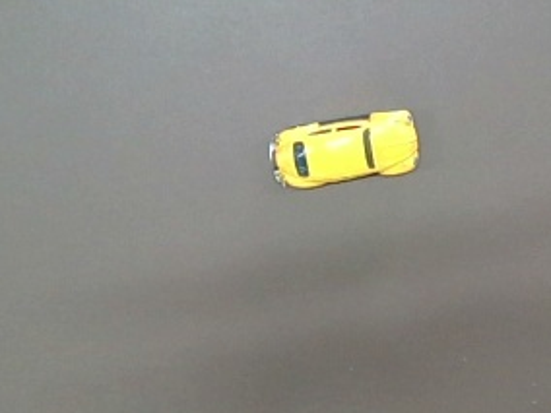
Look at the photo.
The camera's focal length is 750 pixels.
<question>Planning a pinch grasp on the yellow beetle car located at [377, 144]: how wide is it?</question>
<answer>4.4 centimeters</answer>
